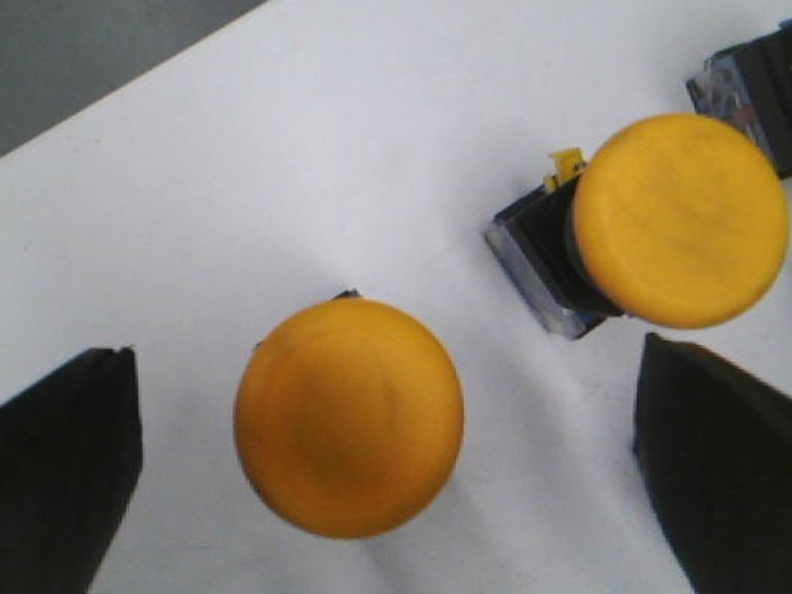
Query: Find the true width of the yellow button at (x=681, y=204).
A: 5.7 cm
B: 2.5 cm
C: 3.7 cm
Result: C
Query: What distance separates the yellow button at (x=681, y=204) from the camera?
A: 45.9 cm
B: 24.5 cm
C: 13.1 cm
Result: C
